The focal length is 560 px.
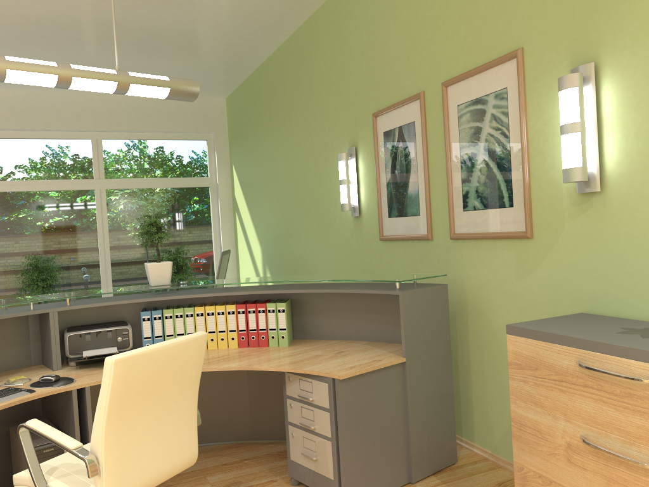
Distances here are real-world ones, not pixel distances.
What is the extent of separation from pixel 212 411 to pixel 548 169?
2.68 meters

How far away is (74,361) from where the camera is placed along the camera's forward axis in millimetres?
3263

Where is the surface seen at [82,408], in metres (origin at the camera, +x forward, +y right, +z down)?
(3.03, -1.30, 0.89)

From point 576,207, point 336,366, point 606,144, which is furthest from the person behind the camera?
point 336,366

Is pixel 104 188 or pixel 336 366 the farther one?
pixel 104 188

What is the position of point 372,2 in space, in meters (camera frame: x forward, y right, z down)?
(4.30, 0.37, -1.85)

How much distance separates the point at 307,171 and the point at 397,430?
3214mm

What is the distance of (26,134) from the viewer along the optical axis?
24.5 ft

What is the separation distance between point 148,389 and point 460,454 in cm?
218

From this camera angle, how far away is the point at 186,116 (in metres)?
8.21

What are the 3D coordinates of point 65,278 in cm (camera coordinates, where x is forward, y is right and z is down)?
(768, -354, 47)

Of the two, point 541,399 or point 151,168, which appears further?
point 151,168

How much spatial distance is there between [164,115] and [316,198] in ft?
12.0

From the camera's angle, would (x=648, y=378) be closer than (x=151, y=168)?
Yes

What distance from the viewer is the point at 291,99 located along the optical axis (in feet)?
19.7

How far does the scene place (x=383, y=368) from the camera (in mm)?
3023

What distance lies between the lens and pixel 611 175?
2.50 meters

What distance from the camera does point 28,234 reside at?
7.50 m

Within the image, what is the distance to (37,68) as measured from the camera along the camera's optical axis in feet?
8.97

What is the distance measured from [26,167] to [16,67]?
543cm

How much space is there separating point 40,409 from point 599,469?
10.3ft

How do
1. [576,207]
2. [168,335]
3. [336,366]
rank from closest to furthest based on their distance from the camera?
1. [576,207]
2. [336,366]
3. [168,335]

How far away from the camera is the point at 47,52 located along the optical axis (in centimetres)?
598
